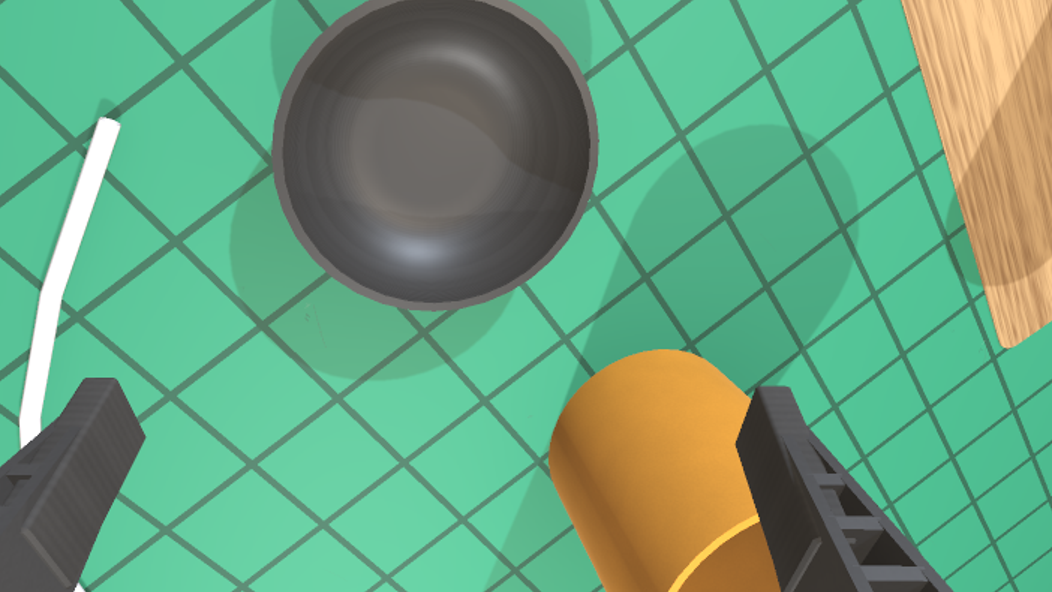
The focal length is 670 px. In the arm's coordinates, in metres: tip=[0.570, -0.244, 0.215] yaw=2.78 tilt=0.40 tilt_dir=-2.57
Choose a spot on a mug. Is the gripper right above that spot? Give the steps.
Mug: pixel (661, 480)
Going straight down, the gripper lands at: (381, 217)
Offset right in the picture ≈ 0.082 m
Offset up in the picture ≈ -0.077 m
Picture right, in the arm's axes = (cos(yaw), sin(yaw)) = (cos(2.78), sin(2.78)) = (-0.935, 0.354)
Picture up, in the arm's axes = (-sin(yaw), cos(yaw)) = (-0.354, -0.935)
Move = offset right × picture right + offset up × picture up = 0.082 × (-0.935, 0.354) + (-0.077) × (-0.354, -0.935) = (-0.049, 0.101) m
Target = tip + move = (0.570, -0.244) + (-0.049, 0.101) = (0.521, -0.143) m
Distance to move = √((-0.049)² + 0.101²) = 0.112 m
Lined up (within 0.02 m)? 0.112 ≥ 0.02, so no
